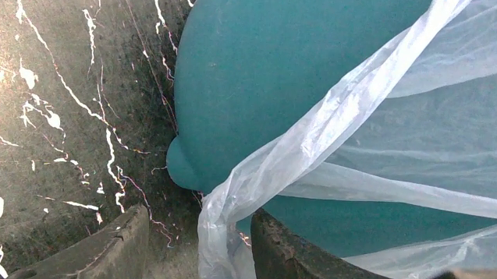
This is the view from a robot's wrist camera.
State the lateral offset of the trash bag near (417, 135) with respect to the gripper tips. (in inches) Round it. Say it as you would aloud.
Right by three inches

